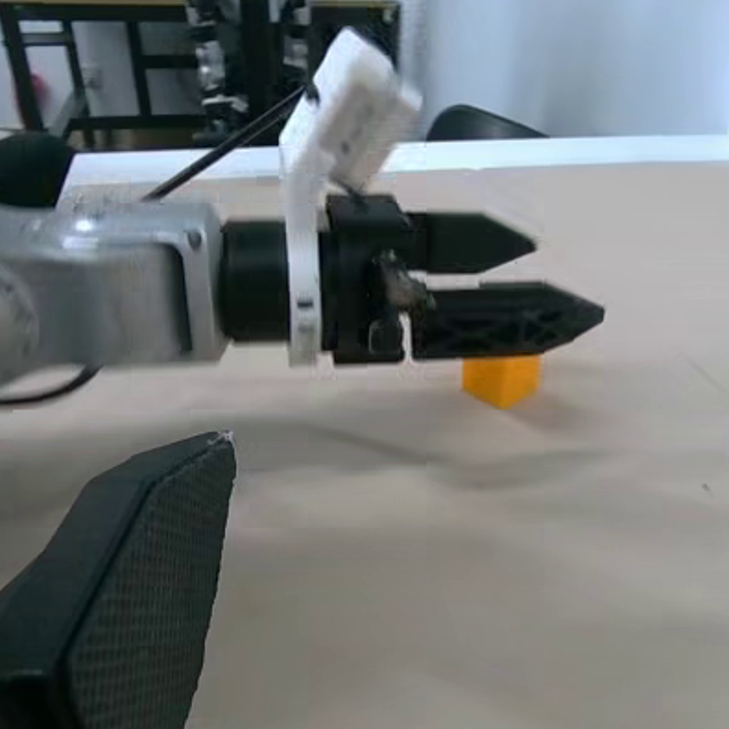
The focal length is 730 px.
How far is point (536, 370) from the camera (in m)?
0.388
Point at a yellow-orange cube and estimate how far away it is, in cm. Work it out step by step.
Pixel: (497, 381)
Endpoints: (464, 382), (537, 382)
Span in pixels = 537 − 464 = 73 px
Actual span ≈ 3.9 cm
Distance = focal length × actual span ÷ span in pixels = 730 × 3.9 ÷ 73 = 39.0 cm
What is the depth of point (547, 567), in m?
0.285
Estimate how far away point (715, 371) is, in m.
0.419
